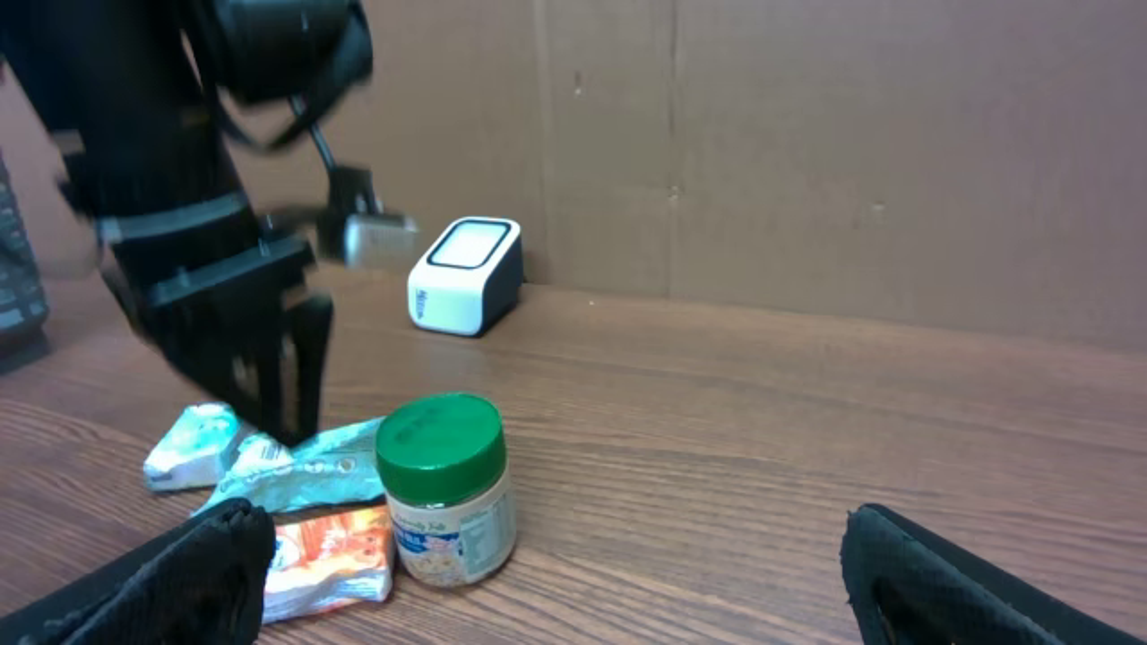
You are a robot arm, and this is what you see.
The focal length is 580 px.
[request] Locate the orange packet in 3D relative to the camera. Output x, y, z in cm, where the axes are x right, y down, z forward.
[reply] (-11.9, 12.7, 29.2)
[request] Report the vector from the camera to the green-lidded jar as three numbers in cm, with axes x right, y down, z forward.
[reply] (-6.4, 6.1, 29.2)
